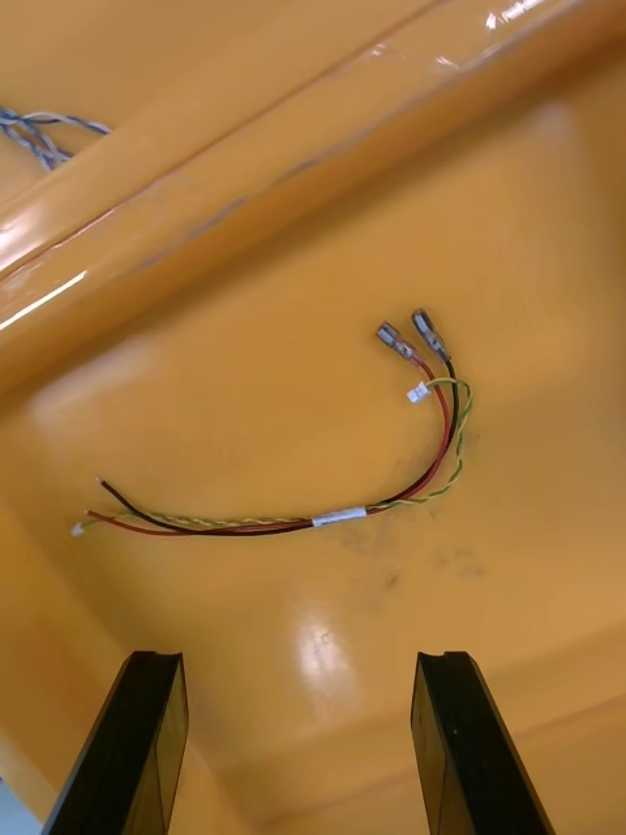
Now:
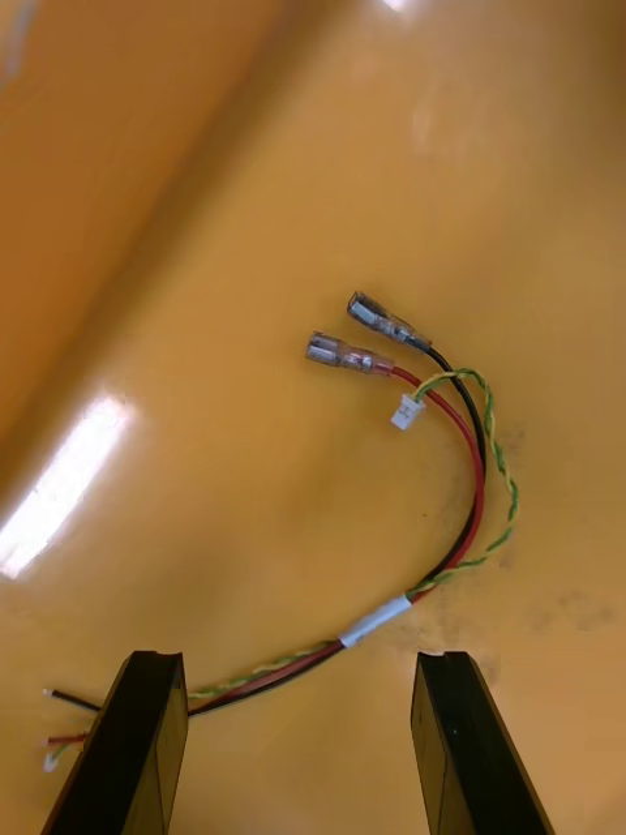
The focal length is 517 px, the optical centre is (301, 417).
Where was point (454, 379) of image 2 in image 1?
[454, 384]
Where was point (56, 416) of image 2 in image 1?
[203, 301]
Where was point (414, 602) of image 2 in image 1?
[369, 513]
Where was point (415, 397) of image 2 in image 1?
[427, 385]
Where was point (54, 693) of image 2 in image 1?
[102, 482]
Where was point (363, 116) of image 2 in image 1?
[471, 209]
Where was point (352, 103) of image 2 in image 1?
[469, 199]
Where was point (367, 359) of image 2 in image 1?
[409, 350]
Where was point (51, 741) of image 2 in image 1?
[88, 513]
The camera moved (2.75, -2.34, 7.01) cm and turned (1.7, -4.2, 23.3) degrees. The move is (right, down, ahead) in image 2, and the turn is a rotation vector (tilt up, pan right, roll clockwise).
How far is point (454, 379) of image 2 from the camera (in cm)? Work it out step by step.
Match in image 1: (454, 384)
Lens distortion: small
Without the rotation = (454, 384) rotated by (-1.7, 4.2, -23.3) degrees = (471, 332)
Parallax in y = 332 - 379 = -47 px
Pixels from centre = 332 - 417 = -85 px
Depth = (focal length · move down - pixels from centre · move ahead) / parallax = (517 · (-2.34) - (-85) · 7.01) / (-47) = (-1209.78 - (-595.85)) / (-47) = -613.93 / (-47) = 13.1 cm
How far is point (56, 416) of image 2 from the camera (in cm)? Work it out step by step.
Match in image 1: (203, 301)
Lens distortion: small
Without the rotation = (203, 301) rotated by (-1.7, 4.2, -23.3) degrees = (207, 358)
Parallax in x = 207 - 56 = 151 px
Pixels from centre = 207 - 301 = -94 px
Depth = (focal length · move right - pixels from centre · move ahead) / parallax = (517 · 2.75 - (-94) · 7.01) / 151 = (1421.75 - (-658.94)) / 151 = 2080.69 / 151 = 13.8 cm
